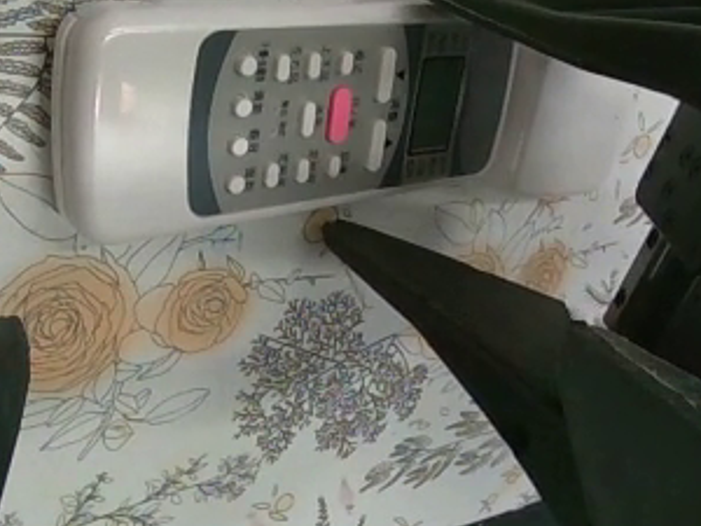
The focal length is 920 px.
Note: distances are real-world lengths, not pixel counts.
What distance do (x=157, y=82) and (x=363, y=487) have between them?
0.618 feet

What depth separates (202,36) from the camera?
19.8cm

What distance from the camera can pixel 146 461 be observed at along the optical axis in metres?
0.262

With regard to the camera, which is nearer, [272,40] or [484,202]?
[272,40]

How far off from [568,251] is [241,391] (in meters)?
0.145

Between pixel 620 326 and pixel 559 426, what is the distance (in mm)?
58

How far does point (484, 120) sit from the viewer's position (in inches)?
10.42

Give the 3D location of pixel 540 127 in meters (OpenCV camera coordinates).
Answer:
(0.058, -0.041, 0.281)

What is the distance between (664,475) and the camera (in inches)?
4.40

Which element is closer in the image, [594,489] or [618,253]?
[594,489]

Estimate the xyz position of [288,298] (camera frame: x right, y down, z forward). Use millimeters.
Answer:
(-18, 10, 270)

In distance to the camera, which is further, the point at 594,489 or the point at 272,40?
the point at 272,40

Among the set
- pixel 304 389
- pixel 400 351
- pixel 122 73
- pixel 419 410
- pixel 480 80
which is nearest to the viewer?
pixel 122 73

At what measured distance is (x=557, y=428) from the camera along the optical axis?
21.4cm

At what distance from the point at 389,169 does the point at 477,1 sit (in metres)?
0.052

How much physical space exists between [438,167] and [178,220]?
0.271ft

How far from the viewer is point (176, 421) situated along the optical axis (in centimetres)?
26.3

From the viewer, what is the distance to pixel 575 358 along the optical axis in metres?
0.146

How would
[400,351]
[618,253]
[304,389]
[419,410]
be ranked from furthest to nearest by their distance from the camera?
[618,253] > [419,410] > [400,351] > [304,389]

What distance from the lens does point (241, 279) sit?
0.255m

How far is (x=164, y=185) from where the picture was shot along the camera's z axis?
206 millimetres

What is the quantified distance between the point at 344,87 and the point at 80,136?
0.225 ft

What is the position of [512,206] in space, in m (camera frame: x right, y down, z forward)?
(0.056, -0.019, 0.319)
